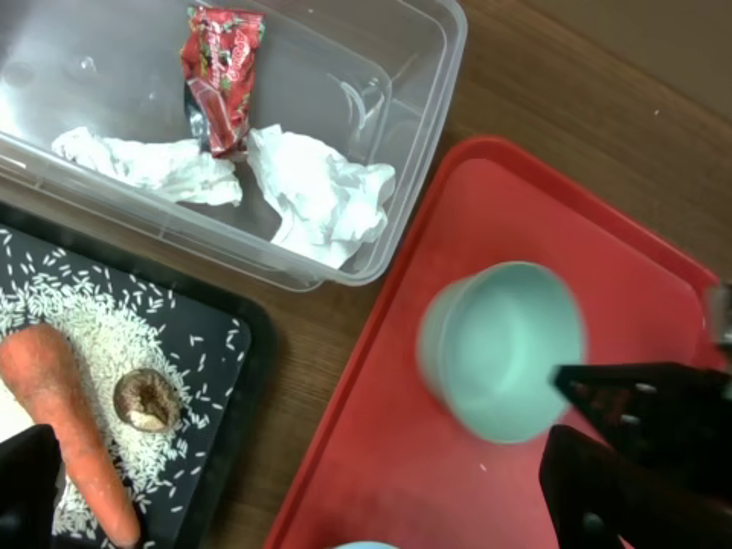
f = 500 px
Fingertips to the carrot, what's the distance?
Approximately 23.7 centimeters
